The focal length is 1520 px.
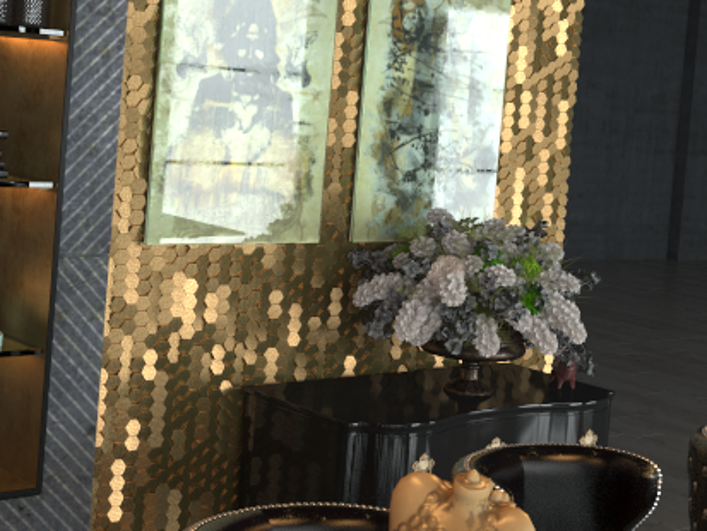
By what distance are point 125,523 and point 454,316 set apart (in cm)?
130

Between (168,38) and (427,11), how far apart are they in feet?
3.69

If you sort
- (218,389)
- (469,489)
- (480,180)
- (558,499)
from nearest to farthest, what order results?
(469,489) → (558,499) → (218,389) → (480,180)

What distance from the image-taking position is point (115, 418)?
17.0 ft

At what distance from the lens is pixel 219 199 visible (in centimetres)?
525

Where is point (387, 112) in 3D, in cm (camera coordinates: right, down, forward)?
(13, -57, 565)

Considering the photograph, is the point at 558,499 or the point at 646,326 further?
the point at 646,326

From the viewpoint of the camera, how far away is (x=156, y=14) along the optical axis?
16.5 ft

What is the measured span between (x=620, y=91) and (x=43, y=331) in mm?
12647

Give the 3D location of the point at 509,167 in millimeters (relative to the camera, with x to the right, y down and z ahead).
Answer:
(631, -398, 6123)

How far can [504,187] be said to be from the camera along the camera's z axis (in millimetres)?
6126

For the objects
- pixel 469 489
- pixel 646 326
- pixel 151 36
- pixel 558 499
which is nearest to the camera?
pixel 469 489

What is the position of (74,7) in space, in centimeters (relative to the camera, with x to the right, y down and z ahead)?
(-81, -75, 448)

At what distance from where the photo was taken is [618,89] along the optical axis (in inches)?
648

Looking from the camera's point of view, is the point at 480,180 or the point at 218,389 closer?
the point at 218,389

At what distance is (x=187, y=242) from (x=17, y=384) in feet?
2.54

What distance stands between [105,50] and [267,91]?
808 millimetres

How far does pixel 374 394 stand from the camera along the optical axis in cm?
542

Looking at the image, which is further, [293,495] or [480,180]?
[480,180]

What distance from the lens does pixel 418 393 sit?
5496 mm

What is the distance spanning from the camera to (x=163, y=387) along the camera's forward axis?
5.26m

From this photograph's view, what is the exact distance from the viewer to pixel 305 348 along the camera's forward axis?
5618 mm

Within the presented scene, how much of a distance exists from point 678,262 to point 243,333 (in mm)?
12353
